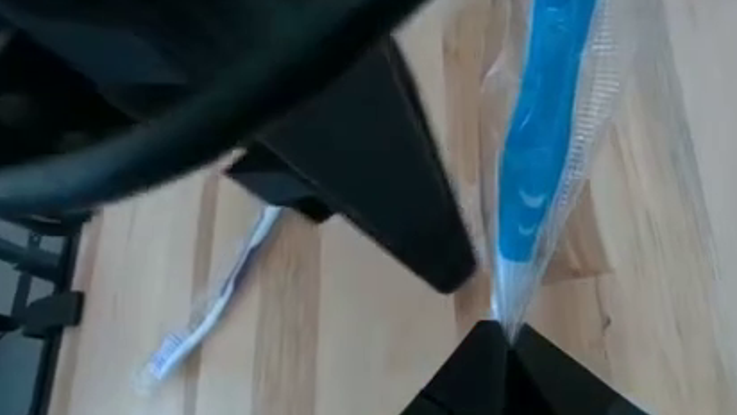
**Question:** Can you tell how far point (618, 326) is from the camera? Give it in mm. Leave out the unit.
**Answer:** 257

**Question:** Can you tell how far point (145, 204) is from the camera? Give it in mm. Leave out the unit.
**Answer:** 468

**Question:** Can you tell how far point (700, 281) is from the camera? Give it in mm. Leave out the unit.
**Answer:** 245

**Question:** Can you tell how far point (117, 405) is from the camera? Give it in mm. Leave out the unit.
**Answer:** 406

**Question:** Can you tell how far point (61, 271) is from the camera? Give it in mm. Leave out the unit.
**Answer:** 490

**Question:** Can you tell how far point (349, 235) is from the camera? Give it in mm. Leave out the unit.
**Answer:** 356

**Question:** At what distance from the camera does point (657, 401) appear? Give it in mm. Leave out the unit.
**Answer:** 237

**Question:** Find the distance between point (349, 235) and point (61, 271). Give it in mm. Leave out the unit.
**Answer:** 267

